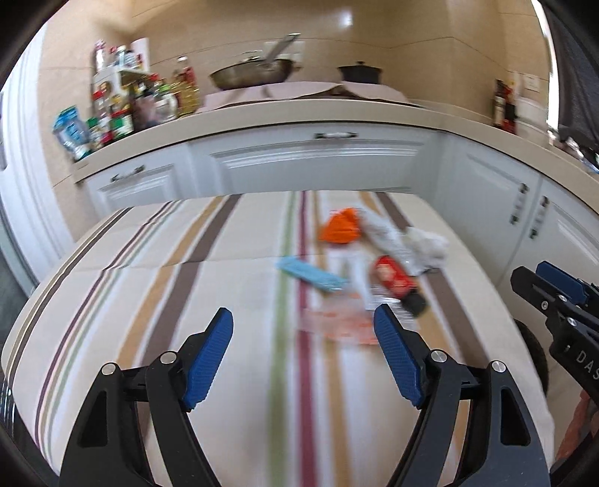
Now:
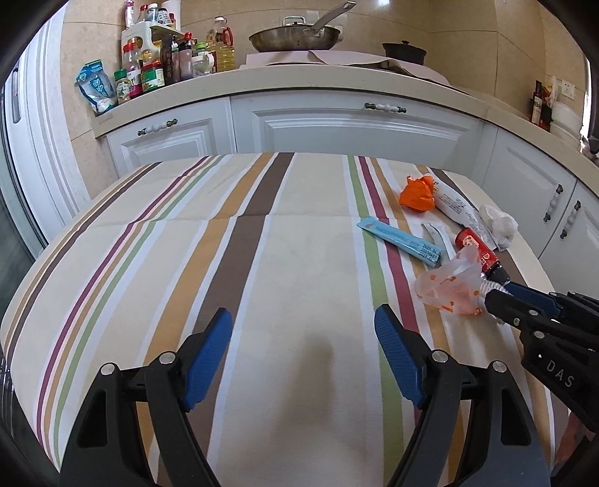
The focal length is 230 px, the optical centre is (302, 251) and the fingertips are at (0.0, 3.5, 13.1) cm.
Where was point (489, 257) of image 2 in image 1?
[405, 283]
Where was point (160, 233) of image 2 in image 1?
[125, 279]
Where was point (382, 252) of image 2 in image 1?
[293, 289]
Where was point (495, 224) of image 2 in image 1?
[420, 246]
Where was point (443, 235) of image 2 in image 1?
[354, 266]
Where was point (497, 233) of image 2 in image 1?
[425, 255]
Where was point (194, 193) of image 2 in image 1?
[154, 241]
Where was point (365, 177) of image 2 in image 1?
[300, 213]
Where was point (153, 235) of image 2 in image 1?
[120, 281]
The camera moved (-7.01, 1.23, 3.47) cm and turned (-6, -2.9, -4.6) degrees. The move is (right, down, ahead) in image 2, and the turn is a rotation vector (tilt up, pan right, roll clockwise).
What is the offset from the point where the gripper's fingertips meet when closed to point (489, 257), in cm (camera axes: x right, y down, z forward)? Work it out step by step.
Match in image 1: (405, 283)
Lens distortion: too large to triangulate
Depth by eye ≈ 16.0 cm
Right of the camera ≈ 17.1 cm
Down from the camera ≈ 0.5 cm
From the fingertips = (right, down, depth) − fingertips = (17.1, 0.5, 16.0) − (0.0, 3.5, 13.1) = (17.1, -3.0, 2.9) cm
Between the fingers? no
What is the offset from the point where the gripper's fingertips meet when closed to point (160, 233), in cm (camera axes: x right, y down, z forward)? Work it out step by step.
Match in image 1: (125, 279)
Lens distortion: too large to triangulate
Depth by eye ≈ 22.3 cm
Right of the camera ≈ -16.0 cm
Down from the camera ≈ -2.0 cm
From the fingertips = (right, down, depth) − fingertips = (-16.0, -2.0, 22.3) − (0.0, 3.5, 13.1) = (-16.0, -5.5, 9.2) cm
Between the fingers? no
